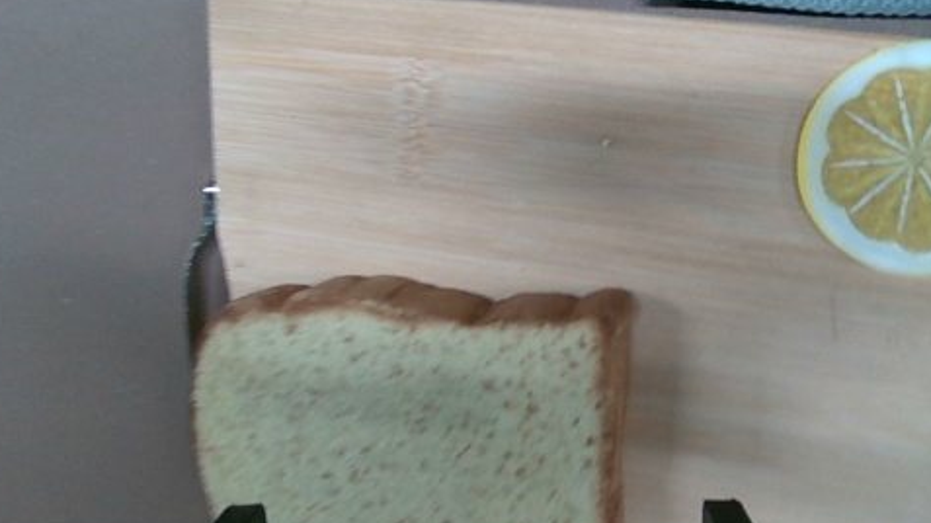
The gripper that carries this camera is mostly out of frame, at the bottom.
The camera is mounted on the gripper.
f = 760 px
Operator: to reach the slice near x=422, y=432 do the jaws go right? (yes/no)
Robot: no
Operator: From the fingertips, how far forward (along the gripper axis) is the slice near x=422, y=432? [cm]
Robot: approximately 6.5 cm
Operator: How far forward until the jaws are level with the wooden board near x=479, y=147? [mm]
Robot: approximately 64 mm
